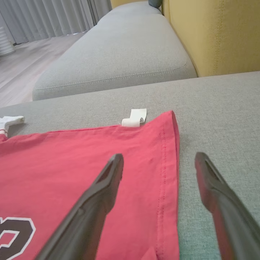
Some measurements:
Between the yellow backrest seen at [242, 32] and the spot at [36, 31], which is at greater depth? the spot at [36, 31]
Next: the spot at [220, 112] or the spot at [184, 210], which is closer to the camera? the spot at [184, 210]
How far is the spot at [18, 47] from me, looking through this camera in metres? approximately 3.438 metres
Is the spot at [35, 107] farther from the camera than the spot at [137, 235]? yes
